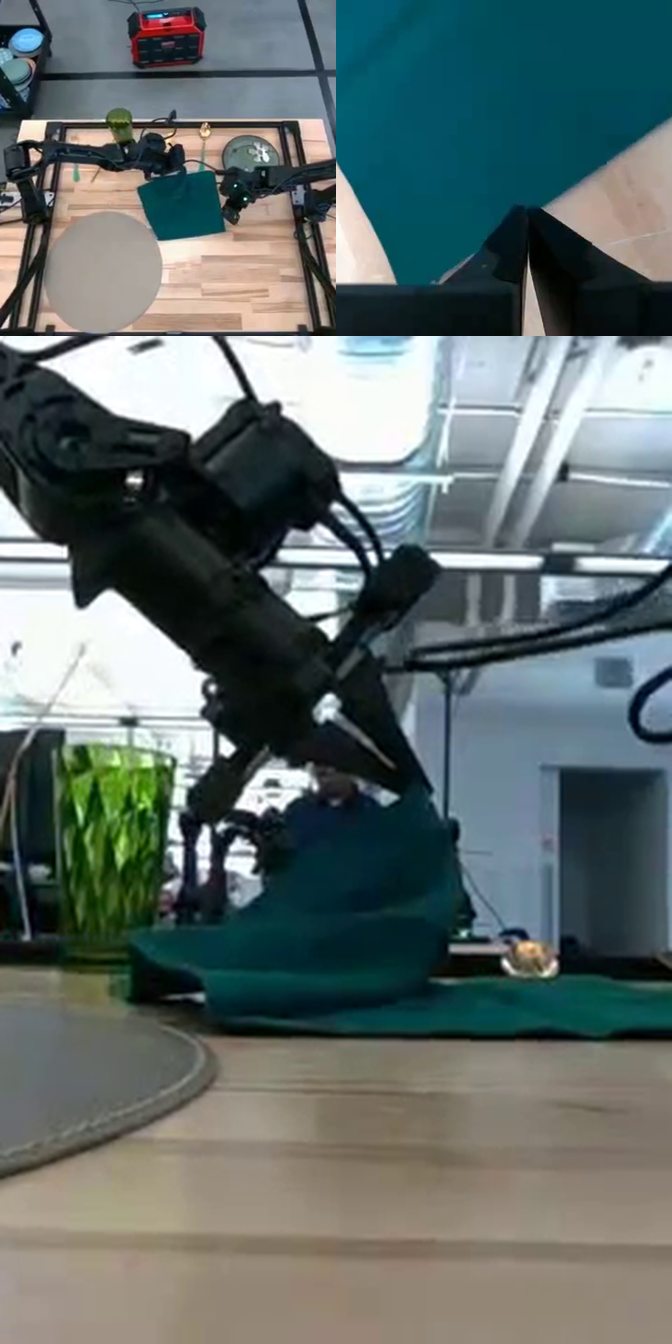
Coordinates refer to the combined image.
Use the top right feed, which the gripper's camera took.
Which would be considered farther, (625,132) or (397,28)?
(397,28)

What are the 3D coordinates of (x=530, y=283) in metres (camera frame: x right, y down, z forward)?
(0.011, 0.050, 0.131)

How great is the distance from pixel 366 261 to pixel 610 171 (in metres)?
0.132

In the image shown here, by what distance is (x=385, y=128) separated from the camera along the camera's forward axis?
0.157 meters

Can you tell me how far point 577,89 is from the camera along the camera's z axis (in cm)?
12.6

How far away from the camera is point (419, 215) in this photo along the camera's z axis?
0.150 meters

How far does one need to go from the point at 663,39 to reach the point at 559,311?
10.5 centimetres

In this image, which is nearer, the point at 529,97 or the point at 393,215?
the point at 529,97

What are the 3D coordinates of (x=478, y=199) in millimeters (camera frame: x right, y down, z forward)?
(-12, 14, 140)

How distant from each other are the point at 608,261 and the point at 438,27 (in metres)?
0.132

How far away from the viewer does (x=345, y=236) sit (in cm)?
16.5

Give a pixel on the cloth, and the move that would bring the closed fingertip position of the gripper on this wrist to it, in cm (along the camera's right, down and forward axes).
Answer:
(516, 190), offset (-0.4, -0.9, 2.4)

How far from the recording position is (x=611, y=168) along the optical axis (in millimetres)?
122

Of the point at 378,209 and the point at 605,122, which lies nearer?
the point at 605,122

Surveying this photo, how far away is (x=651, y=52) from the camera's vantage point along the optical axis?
4.60 inches

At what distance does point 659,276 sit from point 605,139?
5.6cm

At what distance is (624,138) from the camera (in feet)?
0.393

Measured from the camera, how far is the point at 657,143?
0.382 feet
